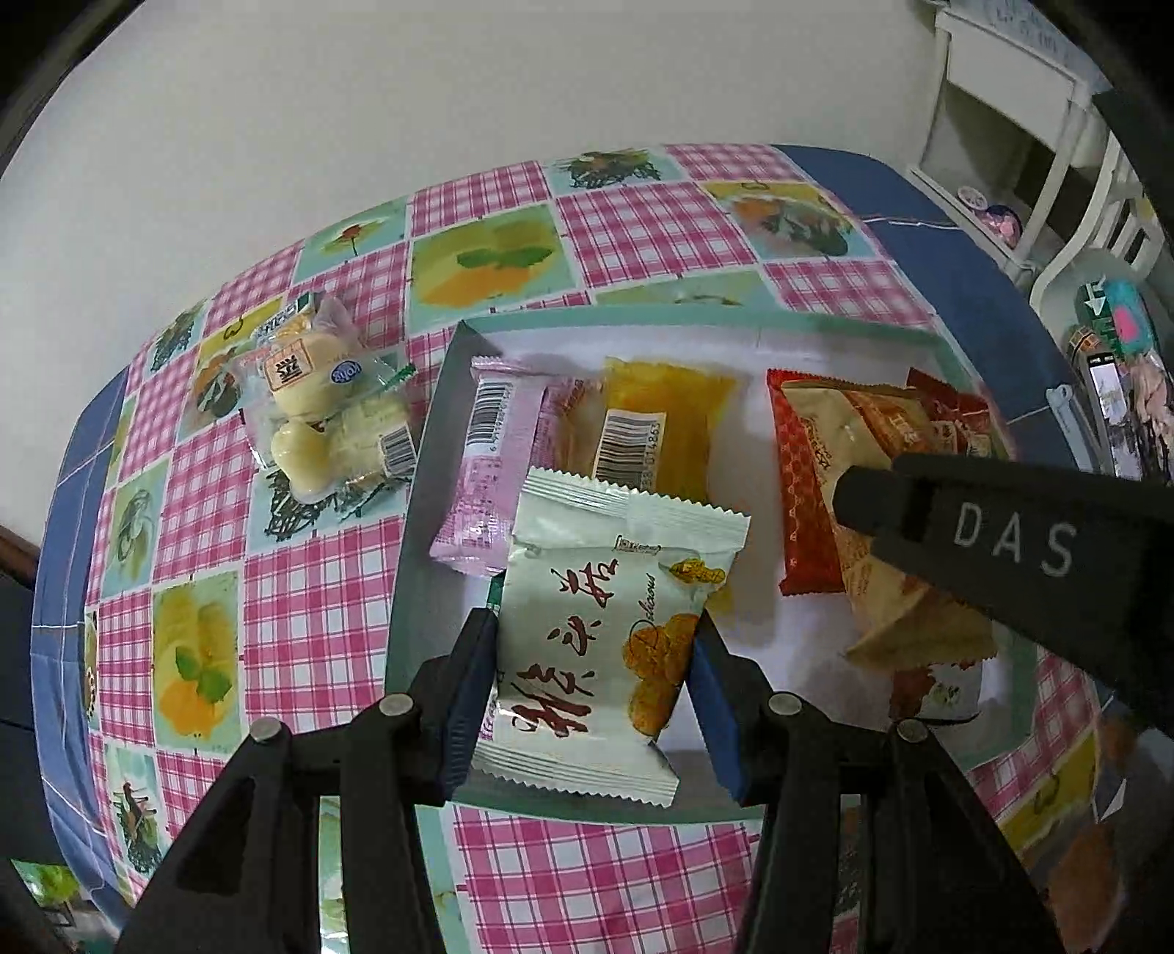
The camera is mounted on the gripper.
Q1. For a 6 centimeters opening, is the small packet near column 613, row 574 narrow enough? Answer yes or no.
A1. Yes.

Q2. How much distance separates the camera from the small packet near column 613, row 574 in centimeters?
A2. 10.5

